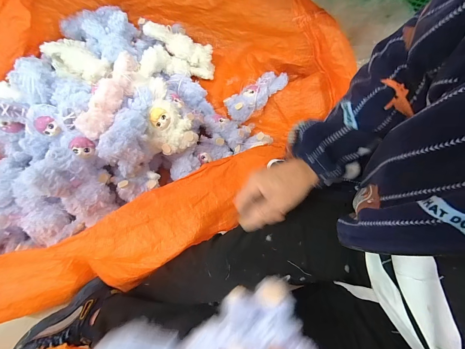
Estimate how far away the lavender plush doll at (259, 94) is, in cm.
78.9
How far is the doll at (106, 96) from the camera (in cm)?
57.7
